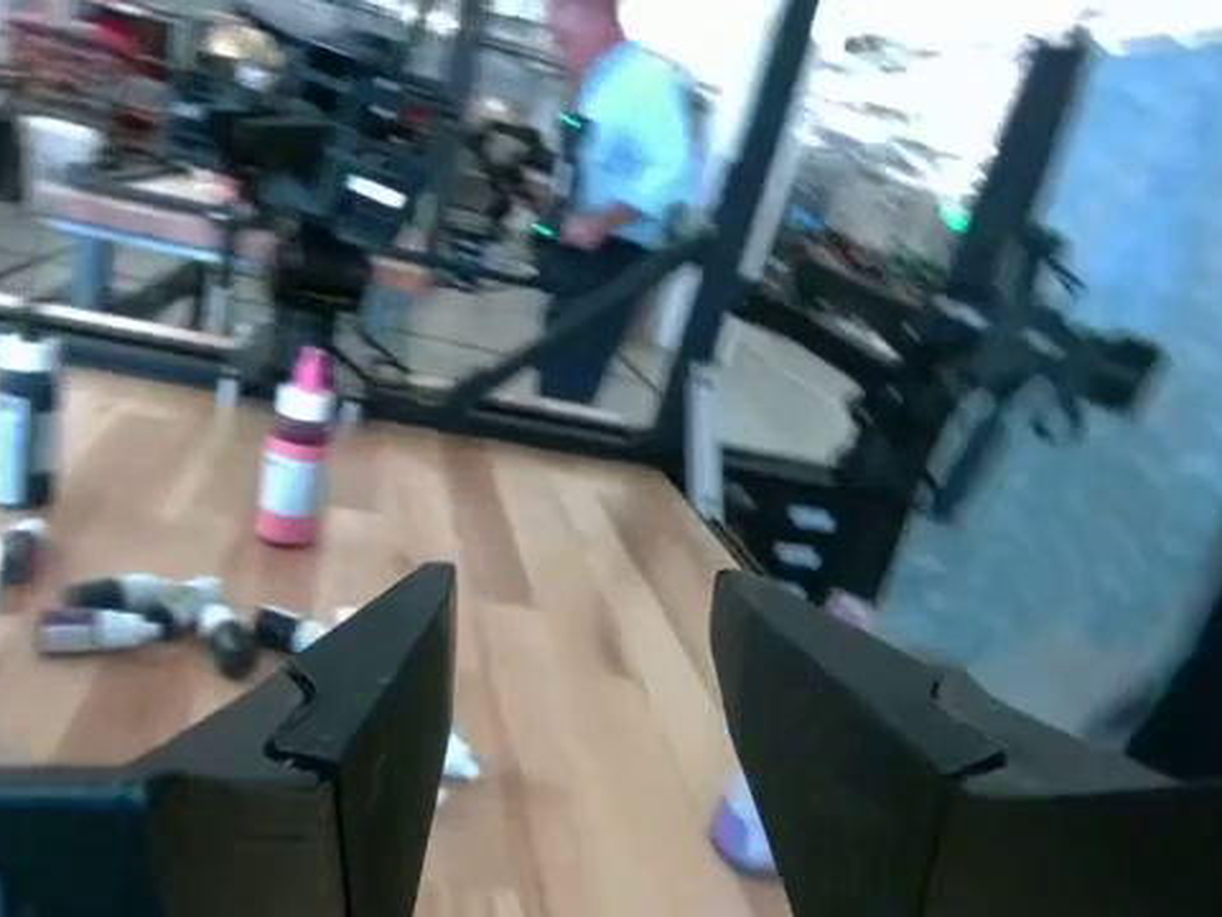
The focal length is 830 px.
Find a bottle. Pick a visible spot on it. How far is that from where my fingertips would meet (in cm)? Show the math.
Where the fingertips would meet: pixel (602, 610), depth ≈ 11.0 cm
Bottle: pixel (296, 447), depth ≈ 48.6 cm
Forward = object depth - fingertip depth = 48.6 - 11.0 = 37.6 cm
Right of the fingertips ≈ -14.6 cm
Down from the fingertips ≈ -3.0 cm
Distance = √(forward² + right² + down²) = √(37.6² + (-14.6)² + (-3.0)²) = 40.4 cm
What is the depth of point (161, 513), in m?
0.510
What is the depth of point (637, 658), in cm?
48.1
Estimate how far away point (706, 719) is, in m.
0.440
